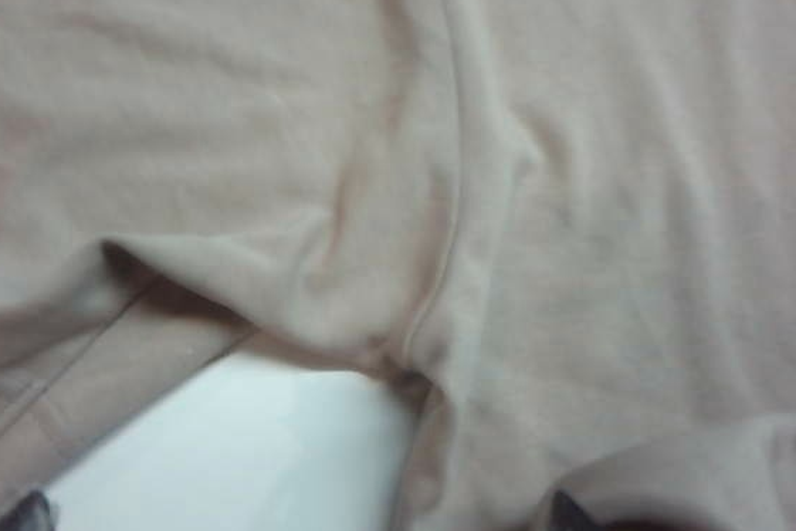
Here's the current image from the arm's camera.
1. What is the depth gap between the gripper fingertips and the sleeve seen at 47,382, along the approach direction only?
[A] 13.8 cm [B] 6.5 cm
B
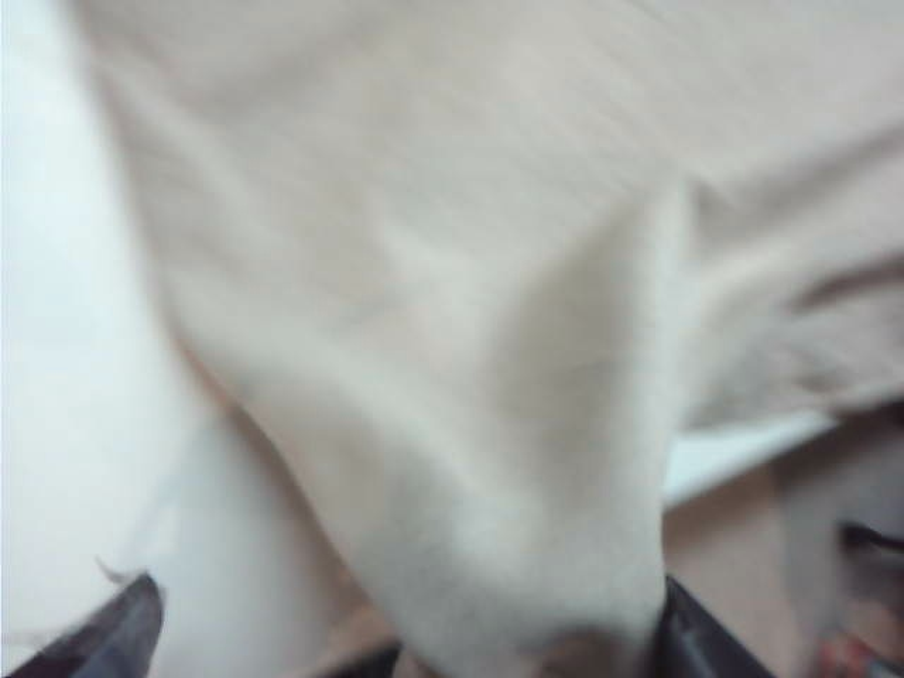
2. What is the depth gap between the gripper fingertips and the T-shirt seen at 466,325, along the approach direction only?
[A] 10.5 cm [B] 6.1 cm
A
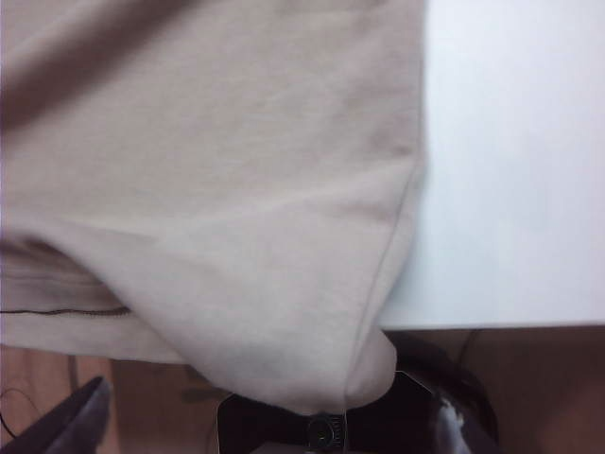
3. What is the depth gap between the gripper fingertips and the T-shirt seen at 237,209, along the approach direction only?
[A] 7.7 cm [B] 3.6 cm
A
